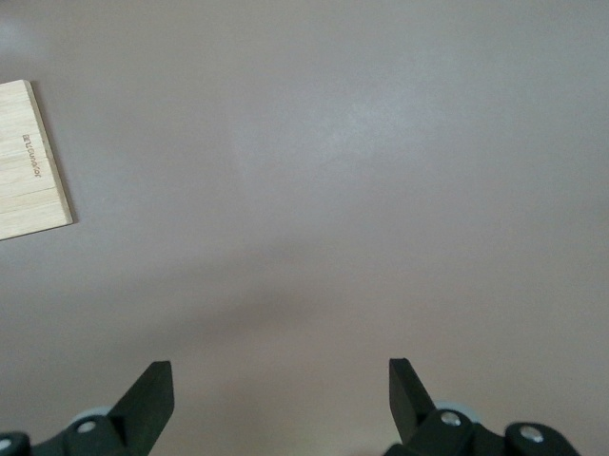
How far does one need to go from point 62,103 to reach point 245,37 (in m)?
0.319

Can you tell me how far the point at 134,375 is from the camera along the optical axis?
2.158 ft

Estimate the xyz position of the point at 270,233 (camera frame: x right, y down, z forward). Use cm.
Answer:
(-6.1, 0.6, 62.2)

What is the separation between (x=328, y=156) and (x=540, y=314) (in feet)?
1.513

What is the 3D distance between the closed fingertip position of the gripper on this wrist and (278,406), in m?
0.565

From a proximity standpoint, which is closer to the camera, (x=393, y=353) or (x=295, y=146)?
(x=295, y=146)

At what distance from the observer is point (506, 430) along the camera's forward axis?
0.100m

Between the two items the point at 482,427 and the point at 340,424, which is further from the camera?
the point at 340,424

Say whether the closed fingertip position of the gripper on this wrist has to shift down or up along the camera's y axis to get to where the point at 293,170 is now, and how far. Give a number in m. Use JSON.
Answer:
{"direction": "up", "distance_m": 0.157}

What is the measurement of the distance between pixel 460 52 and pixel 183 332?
65.8 cm

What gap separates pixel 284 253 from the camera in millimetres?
627

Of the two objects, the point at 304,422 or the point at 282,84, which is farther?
the point at 304,422

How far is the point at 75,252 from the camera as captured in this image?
0.629 metres

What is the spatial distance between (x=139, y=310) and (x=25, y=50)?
1.511 ft

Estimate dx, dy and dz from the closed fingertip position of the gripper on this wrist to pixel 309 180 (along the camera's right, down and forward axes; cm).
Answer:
(1.6, -14.0, 44.6)

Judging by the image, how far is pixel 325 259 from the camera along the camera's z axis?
627 mm

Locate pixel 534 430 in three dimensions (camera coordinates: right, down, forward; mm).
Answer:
(59, 53, 95)

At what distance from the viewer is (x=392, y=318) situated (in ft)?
2.100

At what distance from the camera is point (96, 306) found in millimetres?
641

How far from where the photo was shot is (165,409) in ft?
0.466

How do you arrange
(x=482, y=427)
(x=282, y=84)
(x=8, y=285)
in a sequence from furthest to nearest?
(x=8, y=285) → (x=282, y=84) → (x=482, y=427)

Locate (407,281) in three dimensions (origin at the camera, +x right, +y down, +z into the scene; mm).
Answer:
(173, 90, 631)

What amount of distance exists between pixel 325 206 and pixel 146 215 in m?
0.304

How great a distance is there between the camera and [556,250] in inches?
24.47

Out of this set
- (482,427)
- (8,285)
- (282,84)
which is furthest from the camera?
(8,285)

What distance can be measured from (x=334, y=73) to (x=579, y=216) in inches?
18.61

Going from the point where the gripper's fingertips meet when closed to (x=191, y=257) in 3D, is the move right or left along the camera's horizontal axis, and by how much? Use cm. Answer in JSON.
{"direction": "left", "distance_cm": 18.6}
